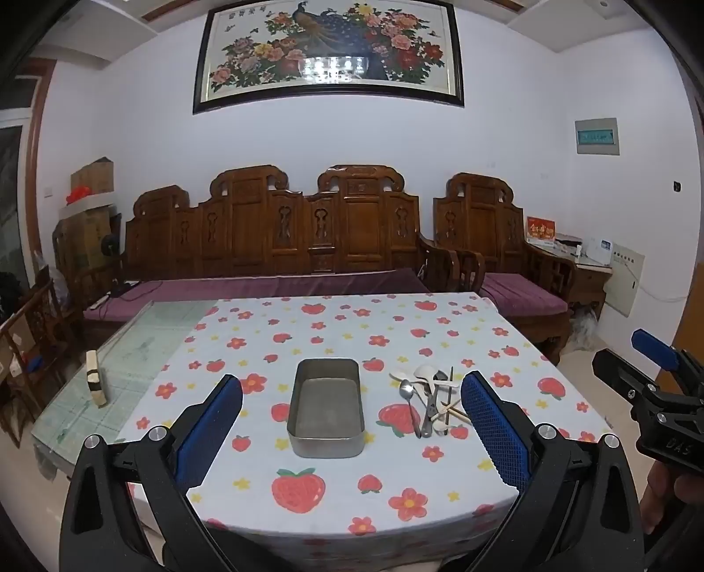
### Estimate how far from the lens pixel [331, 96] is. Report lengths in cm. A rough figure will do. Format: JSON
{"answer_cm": 132}

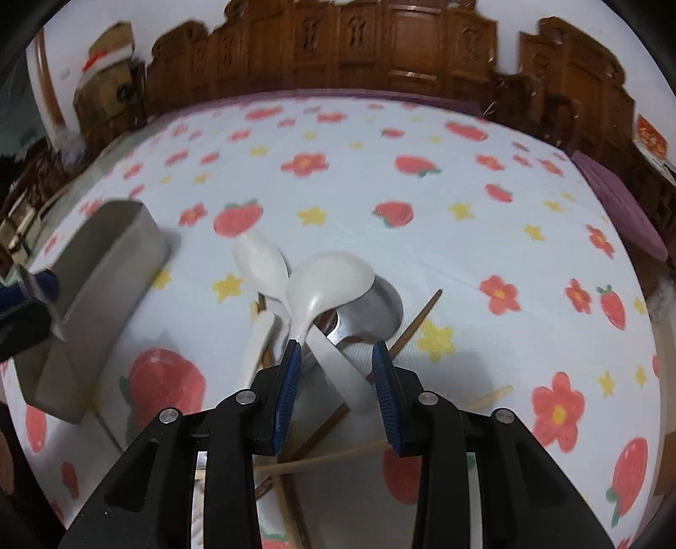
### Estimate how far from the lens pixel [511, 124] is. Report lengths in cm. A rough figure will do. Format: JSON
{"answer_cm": 48}

